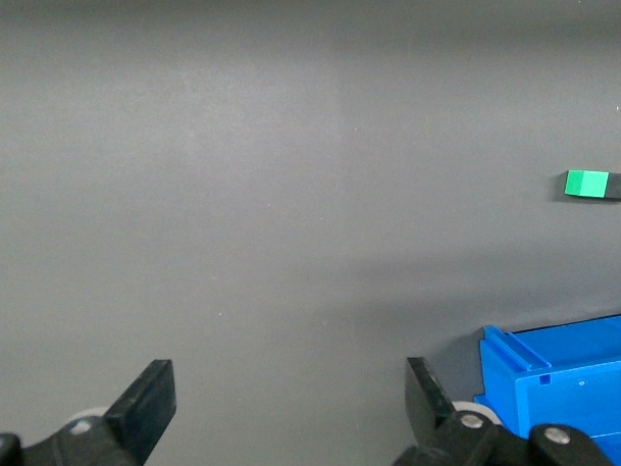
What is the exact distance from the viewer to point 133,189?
57.4 centimetres

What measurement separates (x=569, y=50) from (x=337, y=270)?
0.456m

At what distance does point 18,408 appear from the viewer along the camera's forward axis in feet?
2.038

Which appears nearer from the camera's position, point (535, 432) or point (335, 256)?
point (535, 432)

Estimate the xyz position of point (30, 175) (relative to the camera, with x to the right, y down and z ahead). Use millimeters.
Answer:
(-404, -82, 571)

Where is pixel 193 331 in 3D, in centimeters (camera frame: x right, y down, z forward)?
(-17.9, 15.2, 60.6)

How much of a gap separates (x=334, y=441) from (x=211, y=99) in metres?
0.559

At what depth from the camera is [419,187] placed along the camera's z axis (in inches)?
22.72

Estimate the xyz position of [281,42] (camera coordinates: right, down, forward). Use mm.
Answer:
(-39, -264, 547)

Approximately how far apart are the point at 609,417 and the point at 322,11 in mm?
751

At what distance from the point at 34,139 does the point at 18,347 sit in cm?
31.7

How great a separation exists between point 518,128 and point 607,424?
1.593ft

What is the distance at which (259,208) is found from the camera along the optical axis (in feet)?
1.902

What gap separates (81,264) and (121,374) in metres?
0.182

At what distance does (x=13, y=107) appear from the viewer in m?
0.557

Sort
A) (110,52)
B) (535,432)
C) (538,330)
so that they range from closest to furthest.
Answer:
(535,432)
(110,52)
(538,330)

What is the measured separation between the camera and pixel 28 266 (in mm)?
589

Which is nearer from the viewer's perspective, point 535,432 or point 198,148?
point 535,432

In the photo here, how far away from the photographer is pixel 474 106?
0.562m

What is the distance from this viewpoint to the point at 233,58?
55.0cm

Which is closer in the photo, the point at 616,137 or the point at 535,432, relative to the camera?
the point at 535,432

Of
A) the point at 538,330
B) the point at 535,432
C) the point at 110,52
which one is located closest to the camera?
the point at 535,432

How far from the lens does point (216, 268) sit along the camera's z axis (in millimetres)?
592
